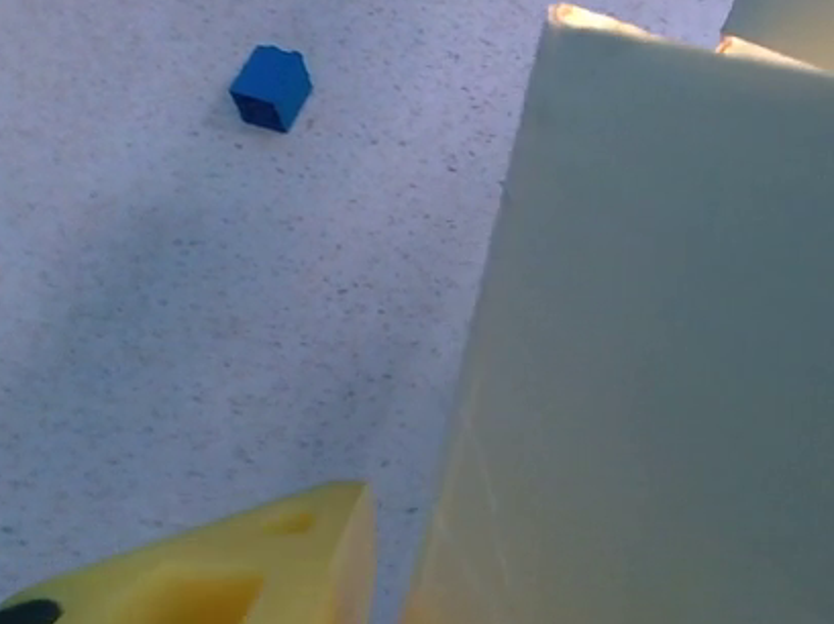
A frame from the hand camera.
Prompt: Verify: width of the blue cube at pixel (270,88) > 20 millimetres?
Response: yes

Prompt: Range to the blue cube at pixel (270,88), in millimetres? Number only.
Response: 474

